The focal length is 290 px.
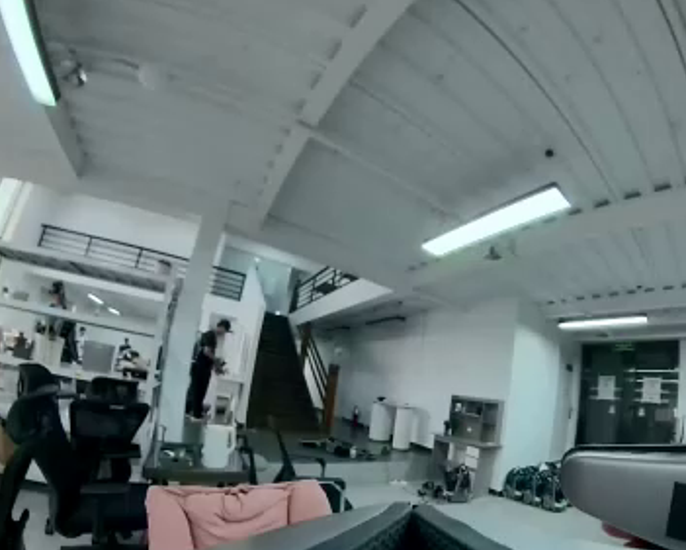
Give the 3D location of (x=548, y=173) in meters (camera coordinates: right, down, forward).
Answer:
(1.331, -0.776, 1.739)

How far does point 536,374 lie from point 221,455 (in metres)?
4.00

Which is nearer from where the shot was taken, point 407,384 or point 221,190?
point 221,190

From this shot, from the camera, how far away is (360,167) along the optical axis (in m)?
2.28

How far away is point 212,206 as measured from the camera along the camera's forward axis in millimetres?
3009

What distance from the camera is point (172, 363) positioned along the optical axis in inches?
98.50

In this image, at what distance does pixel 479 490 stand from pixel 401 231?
318.8cm

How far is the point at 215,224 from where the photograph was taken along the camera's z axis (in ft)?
9.85

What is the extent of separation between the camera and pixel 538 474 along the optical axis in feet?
7.99

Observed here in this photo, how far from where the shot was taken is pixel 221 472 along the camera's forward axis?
140.8 cm

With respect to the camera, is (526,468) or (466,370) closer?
(526,468)

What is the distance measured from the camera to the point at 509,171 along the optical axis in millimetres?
1864

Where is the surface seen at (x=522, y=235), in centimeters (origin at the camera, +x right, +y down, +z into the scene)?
(157.4, -42.8, 239.0)

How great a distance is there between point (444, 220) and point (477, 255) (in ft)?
1.99

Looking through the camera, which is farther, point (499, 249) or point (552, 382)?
point (552, 382)

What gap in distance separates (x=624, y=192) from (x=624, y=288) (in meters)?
1.85

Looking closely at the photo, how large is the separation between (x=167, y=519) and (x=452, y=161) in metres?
2.34

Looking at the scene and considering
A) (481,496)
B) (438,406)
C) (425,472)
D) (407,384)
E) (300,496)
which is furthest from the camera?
(407,384)

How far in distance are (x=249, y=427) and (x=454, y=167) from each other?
4.41 metres

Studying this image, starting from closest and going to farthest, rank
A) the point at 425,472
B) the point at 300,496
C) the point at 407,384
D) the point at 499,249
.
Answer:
the point at 300,496 < the point at 499,249 < the point at 425,472 < the point at 407,384

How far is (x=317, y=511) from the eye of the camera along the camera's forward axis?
32.98 inches

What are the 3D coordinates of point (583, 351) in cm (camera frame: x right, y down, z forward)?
(457.4, 122.7, 432.8)

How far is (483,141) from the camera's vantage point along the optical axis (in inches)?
68.09
